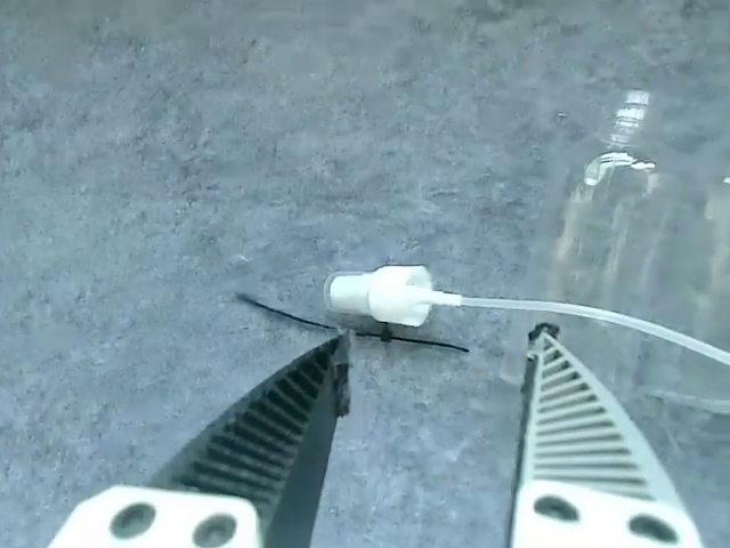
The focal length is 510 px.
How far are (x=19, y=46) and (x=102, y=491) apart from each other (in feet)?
0.86

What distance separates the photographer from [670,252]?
196 mm

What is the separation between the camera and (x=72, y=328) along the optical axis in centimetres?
26.9

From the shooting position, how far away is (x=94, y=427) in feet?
0.84

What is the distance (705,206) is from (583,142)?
0.167 ft

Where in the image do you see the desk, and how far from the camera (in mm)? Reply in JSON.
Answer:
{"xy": [138, 137], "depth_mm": 273}

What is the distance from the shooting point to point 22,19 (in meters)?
0.31

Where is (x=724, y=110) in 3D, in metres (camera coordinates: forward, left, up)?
(0.197, -0.138, 0.062)

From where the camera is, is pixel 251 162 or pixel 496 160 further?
pixel 251 162

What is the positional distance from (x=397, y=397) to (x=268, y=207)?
0.352 ft

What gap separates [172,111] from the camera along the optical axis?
0.884 ft

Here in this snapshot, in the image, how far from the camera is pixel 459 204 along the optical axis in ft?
0.72

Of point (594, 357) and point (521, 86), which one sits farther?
point (521, 86)

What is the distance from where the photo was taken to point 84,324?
26.7 cm

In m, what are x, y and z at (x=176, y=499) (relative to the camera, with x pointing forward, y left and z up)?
(0.077, 0.028, -0.034)

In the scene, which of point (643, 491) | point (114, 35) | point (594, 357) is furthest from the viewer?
point (114, 35)

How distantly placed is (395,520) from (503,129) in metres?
0.17

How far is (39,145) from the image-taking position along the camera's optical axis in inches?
11.52
